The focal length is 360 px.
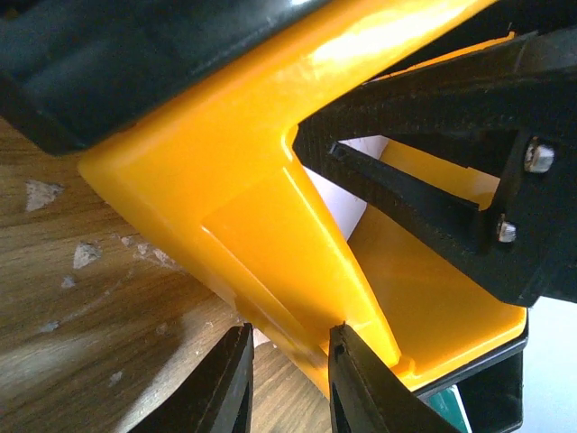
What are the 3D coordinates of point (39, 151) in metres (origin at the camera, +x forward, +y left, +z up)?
(0.069, 0.049, 0.014)

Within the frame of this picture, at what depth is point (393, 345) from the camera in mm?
107

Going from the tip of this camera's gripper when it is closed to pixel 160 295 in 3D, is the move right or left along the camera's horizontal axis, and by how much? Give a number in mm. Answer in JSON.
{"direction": "left", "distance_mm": 34}

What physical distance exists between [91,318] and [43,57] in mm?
59

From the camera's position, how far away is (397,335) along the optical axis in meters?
0.123

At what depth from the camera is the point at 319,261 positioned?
7.1 cm

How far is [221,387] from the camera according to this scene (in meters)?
0.063

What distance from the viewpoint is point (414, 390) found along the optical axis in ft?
0.383

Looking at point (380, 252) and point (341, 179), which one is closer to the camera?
point (341, 179)

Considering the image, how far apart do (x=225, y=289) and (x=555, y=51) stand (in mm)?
73

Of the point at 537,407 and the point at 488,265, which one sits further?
the point at 537,407

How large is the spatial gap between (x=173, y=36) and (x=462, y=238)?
85 mm

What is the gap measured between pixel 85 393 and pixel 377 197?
86 millimetres

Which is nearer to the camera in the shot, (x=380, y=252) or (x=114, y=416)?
(x=114, y=416)

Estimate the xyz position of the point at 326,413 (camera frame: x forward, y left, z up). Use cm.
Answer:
(17.0, -1.9, -9.4)

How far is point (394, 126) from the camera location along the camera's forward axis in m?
0.083

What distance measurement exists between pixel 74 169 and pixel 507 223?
3.82 inches

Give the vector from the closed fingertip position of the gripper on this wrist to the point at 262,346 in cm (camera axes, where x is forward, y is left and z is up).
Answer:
(3.3, 1.0, -1.2)

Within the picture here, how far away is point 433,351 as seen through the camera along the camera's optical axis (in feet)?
0.379

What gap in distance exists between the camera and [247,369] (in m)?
0.085

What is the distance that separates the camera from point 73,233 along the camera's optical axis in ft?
0.242

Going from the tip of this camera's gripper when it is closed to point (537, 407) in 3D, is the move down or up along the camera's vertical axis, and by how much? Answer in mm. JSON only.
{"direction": "down", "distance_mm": 286}

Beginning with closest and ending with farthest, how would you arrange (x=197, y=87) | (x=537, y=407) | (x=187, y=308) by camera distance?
(x=197, y=87) → (x=187, y=308) → (x=537, y=407)

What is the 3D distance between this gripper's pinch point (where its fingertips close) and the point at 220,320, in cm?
2.6

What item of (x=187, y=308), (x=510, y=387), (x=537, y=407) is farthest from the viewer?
(x=537, y=407)

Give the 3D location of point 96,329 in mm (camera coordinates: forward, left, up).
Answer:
(78, 42, -24)

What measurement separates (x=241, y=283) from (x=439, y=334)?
8.3 centimetres
